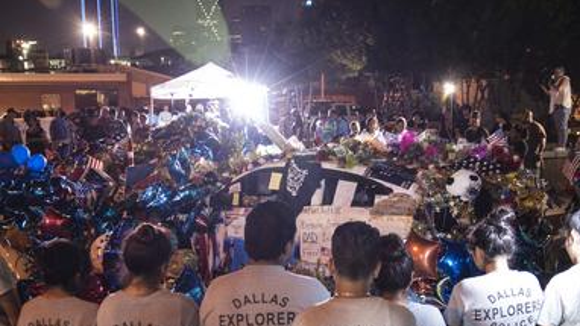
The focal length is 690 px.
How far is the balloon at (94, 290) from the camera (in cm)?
553.1
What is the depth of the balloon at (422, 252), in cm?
553.5
